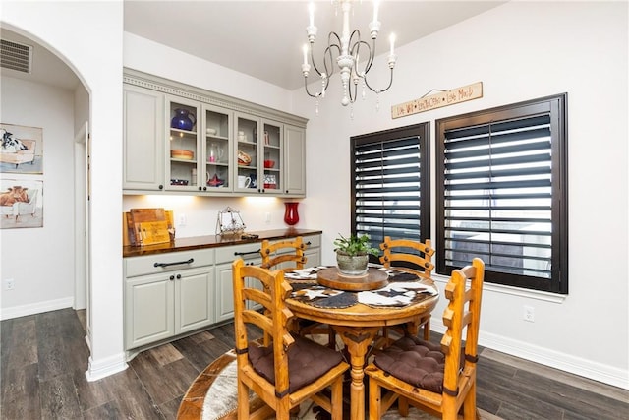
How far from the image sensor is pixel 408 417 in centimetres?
182

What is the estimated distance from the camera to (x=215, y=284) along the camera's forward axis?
302 centimetres

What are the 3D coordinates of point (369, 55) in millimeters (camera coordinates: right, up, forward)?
(613, 1734, 3410)

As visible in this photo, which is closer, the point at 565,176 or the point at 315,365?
the point at 315,365

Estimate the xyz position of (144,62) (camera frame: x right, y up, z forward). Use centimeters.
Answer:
(-173, 150, 309)

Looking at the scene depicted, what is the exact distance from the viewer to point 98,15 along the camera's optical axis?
2.29 meters

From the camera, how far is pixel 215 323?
307 cm

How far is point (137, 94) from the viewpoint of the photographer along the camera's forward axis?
276cm

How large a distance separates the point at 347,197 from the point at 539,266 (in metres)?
2.03

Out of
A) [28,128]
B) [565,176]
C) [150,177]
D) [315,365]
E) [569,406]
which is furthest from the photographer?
[28,128]

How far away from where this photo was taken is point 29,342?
282 centimetres

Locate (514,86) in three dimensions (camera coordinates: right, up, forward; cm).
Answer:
(168, 104, 255)

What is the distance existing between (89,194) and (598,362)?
407cm

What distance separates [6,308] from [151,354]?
223cm

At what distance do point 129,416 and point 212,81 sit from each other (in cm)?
332

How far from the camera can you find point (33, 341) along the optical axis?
2.84 m

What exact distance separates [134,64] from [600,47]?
3971mm

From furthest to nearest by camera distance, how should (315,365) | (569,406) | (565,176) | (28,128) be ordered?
(28,128) > (565,176) > (569,406) > (315,365)

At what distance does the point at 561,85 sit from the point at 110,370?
4.10 metres

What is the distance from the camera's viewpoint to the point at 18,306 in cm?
348

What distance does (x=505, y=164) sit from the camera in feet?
8.39

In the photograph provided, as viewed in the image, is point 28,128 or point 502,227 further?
point 28,128

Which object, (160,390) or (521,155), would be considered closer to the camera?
(160,390)
